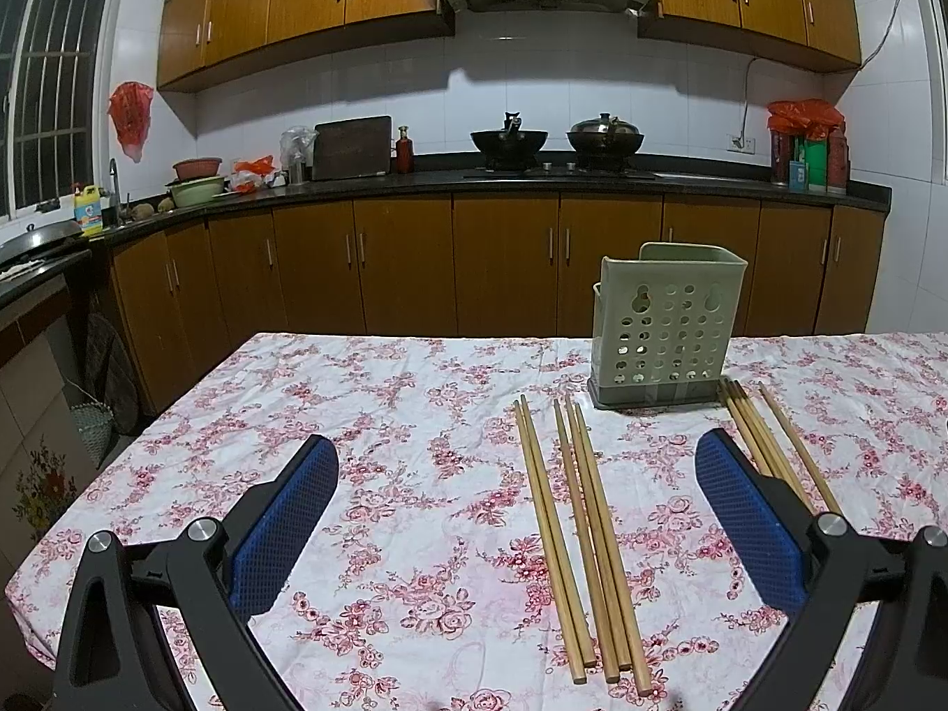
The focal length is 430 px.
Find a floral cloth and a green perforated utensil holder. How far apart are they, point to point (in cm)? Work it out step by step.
Floral cloth: at (412, 632), depth ~ 18.1 cm
Green perforated utensil holder: at (664, 310), depth ~ 36.2 cm
Difference in the image plane ~ 25.5 cm
Depth difference = 36.2 - 18.1 = 18.1 cm
Total distance = sqrt(difference in the image plane**2 + depth difference**2) = sqrt(25.5**2 + 18.1**2) = 31.3 cm
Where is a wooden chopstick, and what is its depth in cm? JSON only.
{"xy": [609, 663], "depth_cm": 16.2}
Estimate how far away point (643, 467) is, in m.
0.32
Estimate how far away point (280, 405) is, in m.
0.39
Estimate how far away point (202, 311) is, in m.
1.53
